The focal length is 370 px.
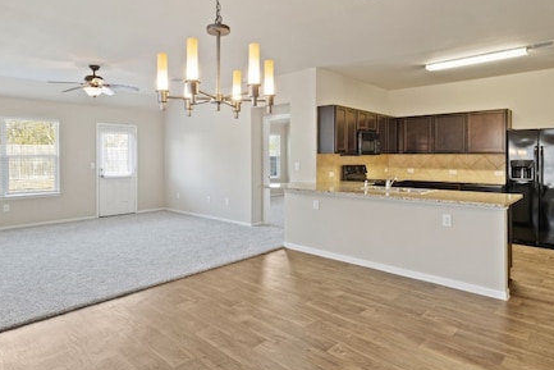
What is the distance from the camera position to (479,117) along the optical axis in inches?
247

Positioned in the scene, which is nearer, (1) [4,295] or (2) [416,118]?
(1) [4,295]

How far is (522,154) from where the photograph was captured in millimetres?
5567

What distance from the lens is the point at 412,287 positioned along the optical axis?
12.8ft

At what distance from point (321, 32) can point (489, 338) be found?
10.6 ft

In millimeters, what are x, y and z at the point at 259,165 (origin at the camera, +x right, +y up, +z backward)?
(-366, 393, -7164)

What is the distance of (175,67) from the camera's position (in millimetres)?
5286

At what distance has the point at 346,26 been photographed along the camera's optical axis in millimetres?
3818

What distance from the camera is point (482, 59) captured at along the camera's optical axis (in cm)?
498

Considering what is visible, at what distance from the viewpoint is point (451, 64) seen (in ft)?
17.1

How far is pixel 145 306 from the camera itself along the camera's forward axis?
3338 millimetres

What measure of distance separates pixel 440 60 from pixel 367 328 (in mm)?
3933

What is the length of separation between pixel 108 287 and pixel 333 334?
2333mm

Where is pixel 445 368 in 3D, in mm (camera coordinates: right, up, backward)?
(1065, -1154, -2452)

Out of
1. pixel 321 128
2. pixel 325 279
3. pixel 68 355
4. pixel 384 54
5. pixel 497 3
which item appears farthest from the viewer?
pixel 321 128

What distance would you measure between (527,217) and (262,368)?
494 centimetres

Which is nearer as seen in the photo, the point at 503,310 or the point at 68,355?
the point at 68,355

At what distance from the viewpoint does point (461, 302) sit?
352 cm

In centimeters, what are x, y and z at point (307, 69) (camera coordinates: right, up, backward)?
(47, 181, -566)

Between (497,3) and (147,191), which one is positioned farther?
(147,191)

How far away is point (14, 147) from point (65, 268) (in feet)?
12.5

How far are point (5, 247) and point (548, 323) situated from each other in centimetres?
657

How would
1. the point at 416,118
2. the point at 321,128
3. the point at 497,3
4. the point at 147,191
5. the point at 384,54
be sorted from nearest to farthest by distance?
the point at 497,3 < the point at 384,54 < the point at 321,128 < the point at 416,118 < the point at 147,191
